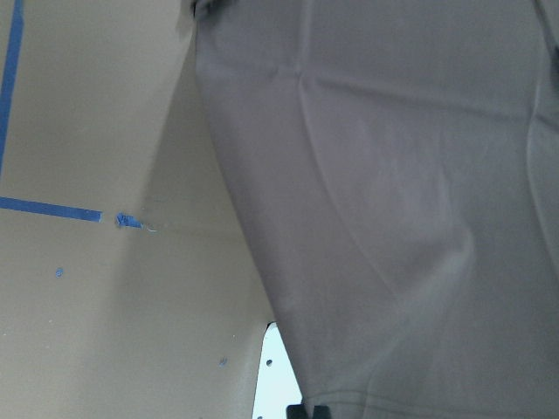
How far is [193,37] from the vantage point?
377 millimetres

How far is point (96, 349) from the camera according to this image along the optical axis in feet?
1.237

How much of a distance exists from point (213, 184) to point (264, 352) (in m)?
0.176

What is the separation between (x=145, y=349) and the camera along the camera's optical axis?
38.7 cm

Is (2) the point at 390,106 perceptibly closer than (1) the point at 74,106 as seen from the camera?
No

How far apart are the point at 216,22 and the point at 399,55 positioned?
17.9cm

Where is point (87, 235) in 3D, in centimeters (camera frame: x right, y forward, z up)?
(-17.4, 36.9, -2.1)

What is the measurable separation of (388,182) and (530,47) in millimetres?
259

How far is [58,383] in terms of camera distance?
1.218ft

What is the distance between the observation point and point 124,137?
370mm

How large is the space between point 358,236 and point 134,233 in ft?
0.672

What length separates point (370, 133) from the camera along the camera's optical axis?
37.3 centimetres

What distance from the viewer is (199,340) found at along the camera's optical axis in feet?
1.310

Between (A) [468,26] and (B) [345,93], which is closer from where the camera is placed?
(B) [345,93]

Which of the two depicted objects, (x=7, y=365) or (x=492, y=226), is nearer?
(x=7, y=365)

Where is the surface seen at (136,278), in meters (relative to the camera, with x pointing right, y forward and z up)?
(-0.134, 0.381, -0.063)

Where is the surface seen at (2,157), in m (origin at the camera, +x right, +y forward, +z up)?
(-0.239, 0.349, 0.047)

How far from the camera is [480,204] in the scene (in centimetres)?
40.9

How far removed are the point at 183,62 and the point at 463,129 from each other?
0.287m

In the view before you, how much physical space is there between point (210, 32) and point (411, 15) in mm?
205

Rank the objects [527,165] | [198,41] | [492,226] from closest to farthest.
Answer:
[198,41]
[492,226]
[527,165]

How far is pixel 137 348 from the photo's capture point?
15.18 inches

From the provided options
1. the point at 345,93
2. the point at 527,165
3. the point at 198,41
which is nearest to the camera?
the point at 198,41
